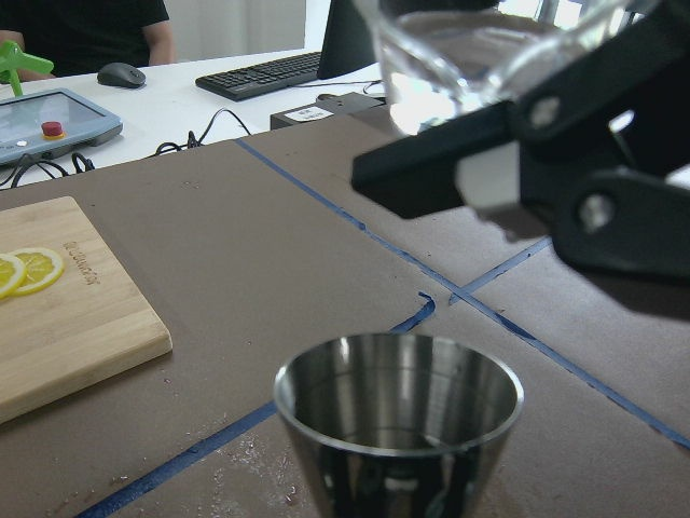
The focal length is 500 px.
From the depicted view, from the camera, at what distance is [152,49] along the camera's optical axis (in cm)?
150.5

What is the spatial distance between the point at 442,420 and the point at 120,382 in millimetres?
275

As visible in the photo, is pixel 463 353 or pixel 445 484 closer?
pixel 445 484

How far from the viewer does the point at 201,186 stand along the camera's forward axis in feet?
1.892

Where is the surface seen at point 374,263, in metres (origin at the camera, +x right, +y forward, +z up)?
(0.028, 0.485, -0.002)

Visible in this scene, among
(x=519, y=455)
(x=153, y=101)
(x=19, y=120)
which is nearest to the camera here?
(x=519, y=455)

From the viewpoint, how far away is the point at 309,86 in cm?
122.6

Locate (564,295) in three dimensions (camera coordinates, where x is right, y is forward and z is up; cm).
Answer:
(20.6, 47.2, -3.1)

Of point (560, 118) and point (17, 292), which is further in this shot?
point (17, 292)

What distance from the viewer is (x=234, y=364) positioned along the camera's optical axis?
1.205ft

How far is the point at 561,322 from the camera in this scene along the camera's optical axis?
1.442ft

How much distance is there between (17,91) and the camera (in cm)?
96.2

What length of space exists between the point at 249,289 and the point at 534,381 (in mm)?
243

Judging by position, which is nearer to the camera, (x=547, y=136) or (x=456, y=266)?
(x=547, y=136)

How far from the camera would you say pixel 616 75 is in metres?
0.073

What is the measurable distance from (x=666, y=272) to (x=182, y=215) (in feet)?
1.660

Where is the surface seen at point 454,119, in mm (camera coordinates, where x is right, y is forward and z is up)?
(21, 98, 28)

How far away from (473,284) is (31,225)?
0.409 meters

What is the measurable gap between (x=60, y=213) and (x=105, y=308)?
0.155m

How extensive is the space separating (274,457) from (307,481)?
0.217 m

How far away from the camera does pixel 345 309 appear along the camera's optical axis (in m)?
0.427

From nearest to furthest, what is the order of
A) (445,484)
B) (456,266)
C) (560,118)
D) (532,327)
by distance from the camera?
1. (560,118)
2. (445,484)
3. (532,327)
4. (456,266)

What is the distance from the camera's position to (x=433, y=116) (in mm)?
103
